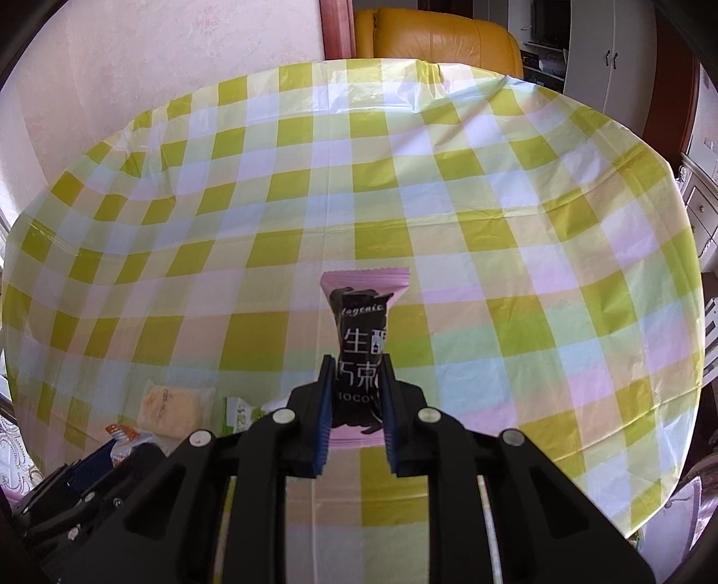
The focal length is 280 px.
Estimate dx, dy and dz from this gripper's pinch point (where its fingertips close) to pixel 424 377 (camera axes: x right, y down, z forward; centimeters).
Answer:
(4.7, 2.1, 5.9)

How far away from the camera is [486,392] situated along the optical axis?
0.578ft

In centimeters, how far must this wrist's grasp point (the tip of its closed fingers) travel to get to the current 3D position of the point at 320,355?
8.0

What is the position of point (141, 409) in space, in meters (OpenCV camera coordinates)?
(-0.177, 0.093, 0.160)

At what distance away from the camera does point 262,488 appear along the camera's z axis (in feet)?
0.16

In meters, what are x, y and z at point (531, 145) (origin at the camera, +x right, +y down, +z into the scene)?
(0.238, -0.205, 0.281)

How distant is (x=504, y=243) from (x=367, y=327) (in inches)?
8.67

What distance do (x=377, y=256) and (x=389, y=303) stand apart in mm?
159

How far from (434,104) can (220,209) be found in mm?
366

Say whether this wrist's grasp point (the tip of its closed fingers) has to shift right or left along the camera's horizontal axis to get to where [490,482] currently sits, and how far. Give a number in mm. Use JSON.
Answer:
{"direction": "right", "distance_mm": 37}

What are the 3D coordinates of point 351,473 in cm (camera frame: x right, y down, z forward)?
(-0.4, 11.3, 15.0)

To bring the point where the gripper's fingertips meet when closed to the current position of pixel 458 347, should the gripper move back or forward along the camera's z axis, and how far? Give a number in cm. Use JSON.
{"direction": "forward", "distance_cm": 7.1}

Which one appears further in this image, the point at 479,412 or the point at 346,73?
the point at 346,73

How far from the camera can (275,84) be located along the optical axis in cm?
34.2

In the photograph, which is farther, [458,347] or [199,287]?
[199,287]

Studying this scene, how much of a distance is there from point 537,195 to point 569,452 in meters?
0.28

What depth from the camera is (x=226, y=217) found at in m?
0.32

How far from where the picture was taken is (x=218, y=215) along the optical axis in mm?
326

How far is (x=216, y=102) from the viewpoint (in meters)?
0.34

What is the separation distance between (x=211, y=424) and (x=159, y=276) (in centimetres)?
21.1

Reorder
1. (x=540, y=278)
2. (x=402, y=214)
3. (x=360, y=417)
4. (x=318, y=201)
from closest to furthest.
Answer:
(x=360, y=417) < (x=540, y=278) < (x=402, y=214) < (x=318, y=201)

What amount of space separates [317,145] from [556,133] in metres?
0.35

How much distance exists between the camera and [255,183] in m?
0.35

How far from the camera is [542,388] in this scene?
0.17 metres

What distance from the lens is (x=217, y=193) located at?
0.35m

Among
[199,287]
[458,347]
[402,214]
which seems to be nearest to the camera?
[458,347]

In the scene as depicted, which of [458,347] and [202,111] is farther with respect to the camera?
[202,111]
